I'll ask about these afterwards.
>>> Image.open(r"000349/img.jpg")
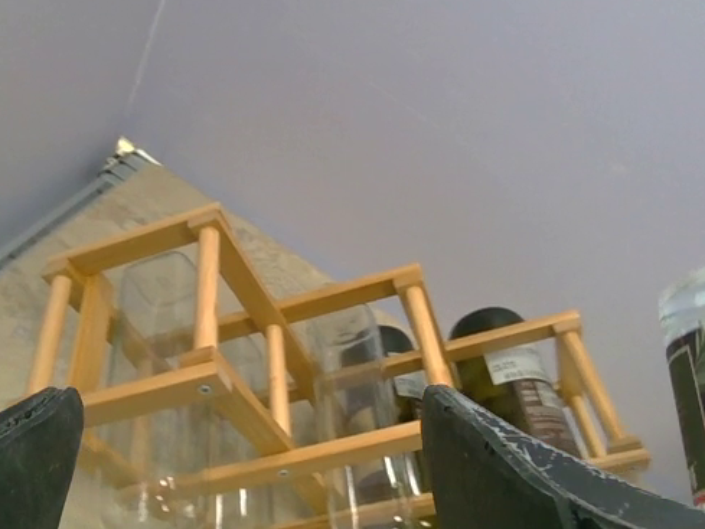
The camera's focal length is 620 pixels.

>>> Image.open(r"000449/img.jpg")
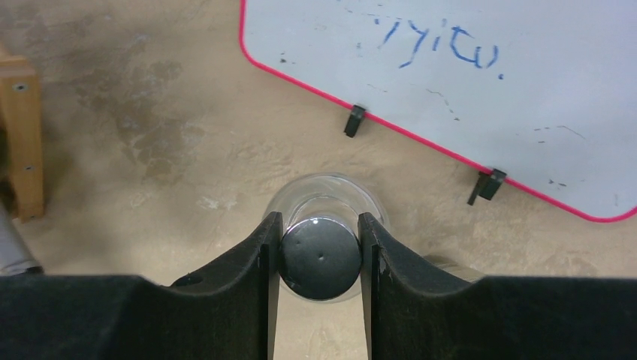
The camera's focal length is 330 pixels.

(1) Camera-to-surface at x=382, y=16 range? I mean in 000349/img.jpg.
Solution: 62.4 cm
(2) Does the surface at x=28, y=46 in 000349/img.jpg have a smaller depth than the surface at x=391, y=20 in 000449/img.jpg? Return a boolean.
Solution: false
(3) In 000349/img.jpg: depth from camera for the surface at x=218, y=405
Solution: 32.5 cm
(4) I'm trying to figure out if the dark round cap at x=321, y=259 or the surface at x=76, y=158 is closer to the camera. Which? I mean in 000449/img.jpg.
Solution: the dark round cap at x=321, y=259
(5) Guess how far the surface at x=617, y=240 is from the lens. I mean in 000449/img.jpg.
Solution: 35.0 cm
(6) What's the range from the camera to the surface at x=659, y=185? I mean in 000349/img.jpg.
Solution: 63.6 cm
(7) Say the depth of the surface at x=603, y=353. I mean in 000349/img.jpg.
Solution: 74.7 cm
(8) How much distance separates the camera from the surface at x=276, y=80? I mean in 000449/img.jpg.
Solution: 37.1 cm
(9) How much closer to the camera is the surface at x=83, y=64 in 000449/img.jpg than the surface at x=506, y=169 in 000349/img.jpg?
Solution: 29.2 cm
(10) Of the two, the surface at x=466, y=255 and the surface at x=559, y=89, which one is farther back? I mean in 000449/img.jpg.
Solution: the surface at x=466, y=255
